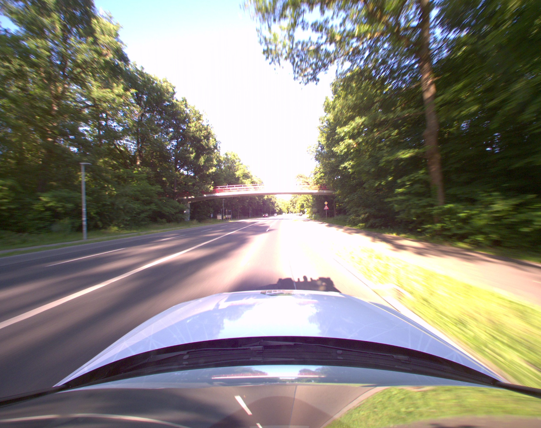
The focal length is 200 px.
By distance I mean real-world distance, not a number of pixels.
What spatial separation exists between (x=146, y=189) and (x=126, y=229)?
5138mm

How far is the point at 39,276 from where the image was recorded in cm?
515

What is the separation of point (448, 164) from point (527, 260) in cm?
635

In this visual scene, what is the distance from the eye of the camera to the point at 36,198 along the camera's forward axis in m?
14.7

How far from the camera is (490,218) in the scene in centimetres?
752

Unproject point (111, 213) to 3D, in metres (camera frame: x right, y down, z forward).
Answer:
(-16.06, 0.02, 19.98)

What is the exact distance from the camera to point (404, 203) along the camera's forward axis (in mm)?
10302

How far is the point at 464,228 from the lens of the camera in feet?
26.3

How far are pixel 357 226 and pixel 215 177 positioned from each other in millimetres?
34754

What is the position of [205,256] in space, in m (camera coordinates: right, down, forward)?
(-2.55, 1.58, 7.47)

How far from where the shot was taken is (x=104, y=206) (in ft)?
62.9

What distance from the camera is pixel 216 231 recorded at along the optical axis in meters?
18.3

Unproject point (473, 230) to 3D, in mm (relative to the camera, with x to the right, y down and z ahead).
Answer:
(7541, 665, 7681)

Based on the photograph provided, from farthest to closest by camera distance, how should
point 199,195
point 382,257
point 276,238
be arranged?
point 199,195 > point 276,238 > point 382,257

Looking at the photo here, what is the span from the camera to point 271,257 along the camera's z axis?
719cm

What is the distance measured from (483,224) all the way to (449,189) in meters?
2.18

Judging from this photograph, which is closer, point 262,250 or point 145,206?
point 262,250

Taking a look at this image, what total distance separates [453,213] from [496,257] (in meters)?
2.62

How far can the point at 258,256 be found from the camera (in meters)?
7.42

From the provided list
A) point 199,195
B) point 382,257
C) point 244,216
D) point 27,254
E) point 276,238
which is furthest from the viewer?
point 244,216

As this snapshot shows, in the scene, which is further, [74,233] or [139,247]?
[74,233]

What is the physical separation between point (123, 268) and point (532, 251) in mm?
12615

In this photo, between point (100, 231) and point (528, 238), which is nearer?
point (528, 238)
